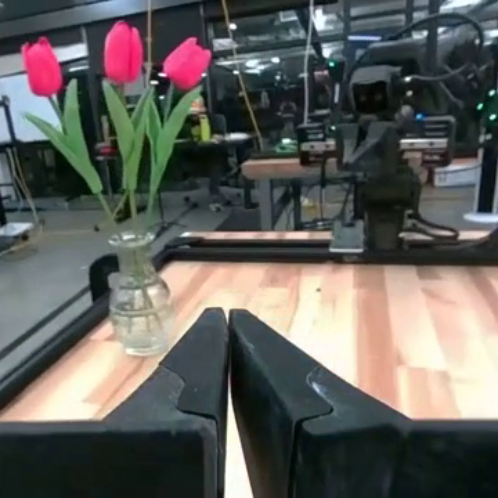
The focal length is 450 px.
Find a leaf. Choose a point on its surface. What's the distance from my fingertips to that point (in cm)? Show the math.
Where the fingertips would meet: pixel (226, 331), depth ≈ 11.0 cm
Leaf: pixel (79, 163), depth ≈ 44.2 cm
Ahead = object depth - fingertip depth = 44.2 - 11.0 = 33.2 cm
Right of the fingertips ≈ -11.3 cm
Down from the fingertips ≈ -10.7 cm
Straight-line distance = √(ahead² + right² + down²) = √(33.2² + (-11.3)² + (-10.7)²) = 36.7 cm
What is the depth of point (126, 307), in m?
0.49
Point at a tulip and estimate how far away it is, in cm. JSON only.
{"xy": [39, 57], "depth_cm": 39.6}
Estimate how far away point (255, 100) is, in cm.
484.7
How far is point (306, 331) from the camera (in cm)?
52.3
